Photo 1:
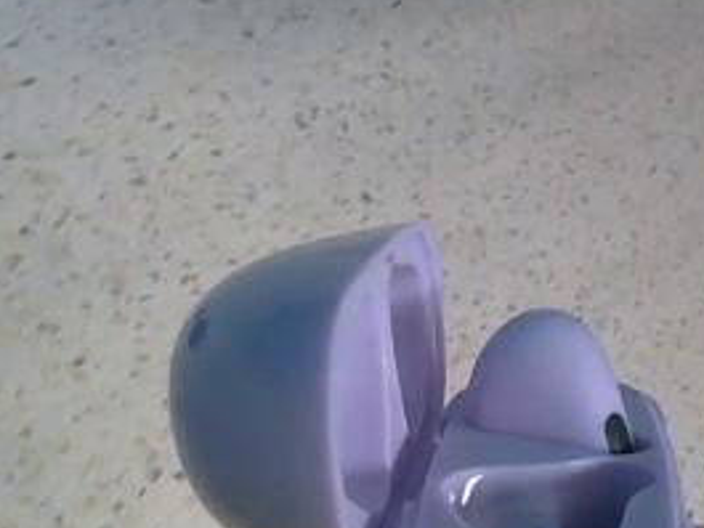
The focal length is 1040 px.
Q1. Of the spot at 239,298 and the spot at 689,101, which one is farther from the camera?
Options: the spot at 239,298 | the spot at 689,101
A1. the spot at 689,101

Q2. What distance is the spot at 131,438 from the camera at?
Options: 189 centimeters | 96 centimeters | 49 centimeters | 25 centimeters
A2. 25 centimeters

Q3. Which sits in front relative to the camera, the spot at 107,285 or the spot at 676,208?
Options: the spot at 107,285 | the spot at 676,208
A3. the spot at 107,285

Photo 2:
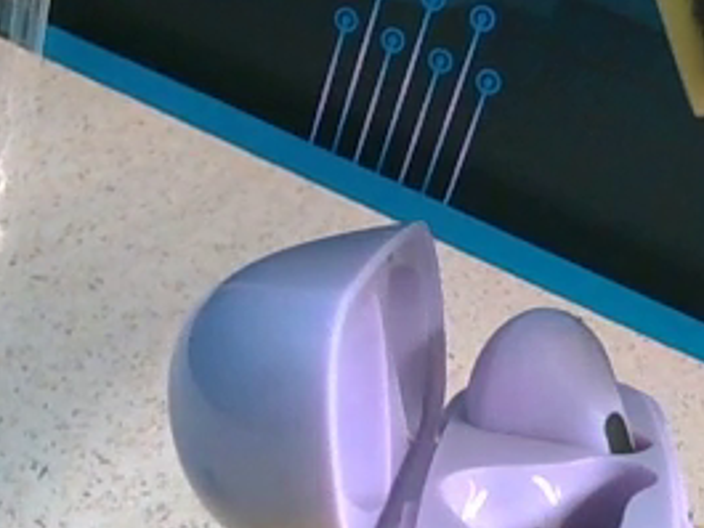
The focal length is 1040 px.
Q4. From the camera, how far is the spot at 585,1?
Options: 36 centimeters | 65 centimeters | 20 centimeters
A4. 65 centimeters

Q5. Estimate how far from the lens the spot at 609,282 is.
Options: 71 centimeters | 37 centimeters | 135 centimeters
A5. 71 centimeters

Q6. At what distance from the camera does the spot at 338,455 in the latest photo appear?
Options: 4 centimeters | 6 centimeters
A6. 6 centimeters

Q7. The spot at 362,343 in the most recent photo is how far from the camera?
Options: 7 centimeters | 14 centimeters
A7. 7 centimeters

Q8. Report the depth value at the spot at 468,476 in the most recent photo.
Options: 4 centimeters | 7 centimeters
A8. 7 centimeters

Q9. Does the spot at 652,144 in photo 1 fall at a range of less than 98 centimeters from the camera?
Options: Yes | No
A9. Yes

